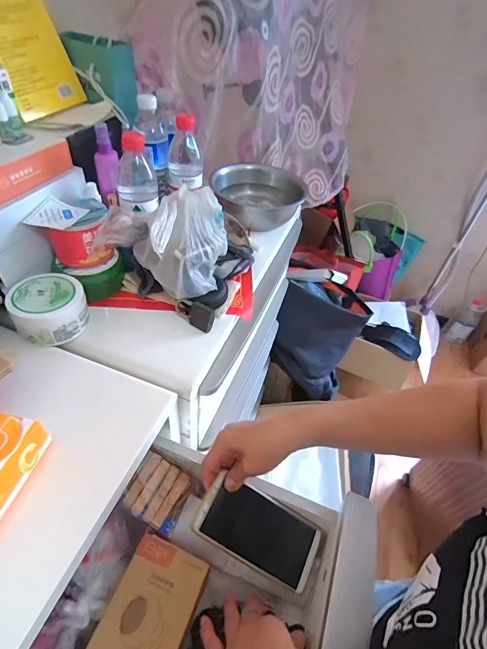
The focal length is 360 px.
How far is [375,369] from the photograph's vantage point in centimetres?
140.6

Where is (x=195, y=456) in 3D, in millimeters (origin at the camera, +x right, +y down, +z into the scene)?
(-63, 173, 472)

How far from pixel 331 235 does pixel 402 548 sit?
1.252m

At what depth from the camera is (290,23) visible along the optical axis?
72.6 centimetres

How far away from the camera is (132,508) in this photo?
44.3 cm

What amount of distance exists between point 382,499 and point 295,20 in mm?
1479

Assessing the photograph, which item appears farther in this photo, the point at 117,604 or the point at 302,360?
the point at 302,360

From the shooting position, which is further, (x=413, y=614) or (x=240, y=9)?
(x=240, y=9)

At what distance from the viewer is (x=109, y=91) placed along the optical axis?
61.1cm

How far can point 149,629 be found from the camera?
0.366m

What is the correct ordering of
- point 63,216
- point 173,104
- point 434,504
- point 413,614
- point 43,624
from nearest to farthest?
point 413,614
point 43,624
point 63,216
point 173,104
point 434,504

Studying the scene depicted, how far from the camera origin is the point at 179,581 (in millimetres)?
394

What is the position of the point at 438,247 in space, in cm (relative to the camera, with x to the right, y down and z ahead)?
(104.5, -41.1, 193.1)

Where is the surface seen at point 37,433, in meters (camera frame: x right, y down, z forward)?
(-0.208, 0.110, 0.363)

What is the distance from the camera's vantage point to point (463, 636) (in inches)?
8.50

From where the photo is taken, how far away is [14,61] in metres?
0.521

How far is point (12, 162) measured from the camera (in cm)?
46.2

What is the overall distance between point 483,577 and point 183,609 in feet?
0.979

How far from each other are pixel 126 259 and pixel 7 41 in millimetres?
336

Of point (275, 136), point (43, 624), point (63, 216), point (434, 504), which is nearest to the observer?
point (43, 624)

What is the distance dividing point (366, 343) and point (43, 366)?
1.200 meters

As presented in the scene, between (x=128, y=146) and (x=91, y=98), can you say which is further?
(x=91, y=98)

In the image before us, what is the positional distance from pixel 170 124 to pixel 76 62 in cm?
17.2
